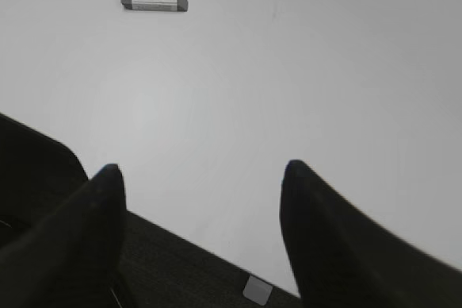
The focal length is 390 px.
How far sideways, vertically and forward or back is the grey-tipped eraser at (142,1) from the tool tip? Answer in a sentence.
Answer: I'd say 0.056 m to the left, 0.015 m up and 0.287 m forward.
